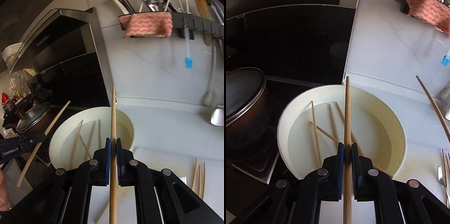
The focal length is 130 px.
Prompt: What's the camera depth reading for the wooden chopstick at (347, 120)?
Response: About 15.5 cm

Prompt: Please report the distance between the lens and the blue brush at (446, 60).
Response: About 31.4 cm

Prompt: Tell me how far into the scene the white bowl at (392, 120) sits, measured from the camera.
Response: About 32.5 cm

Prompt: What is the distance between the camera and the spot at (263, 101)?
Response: About 23.3 cm

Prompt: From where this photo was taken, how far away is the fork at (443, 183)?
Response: About 24.7 cm

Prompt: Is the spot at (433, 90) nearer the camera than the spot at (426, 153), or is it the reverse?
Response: The spot at (426, 153)

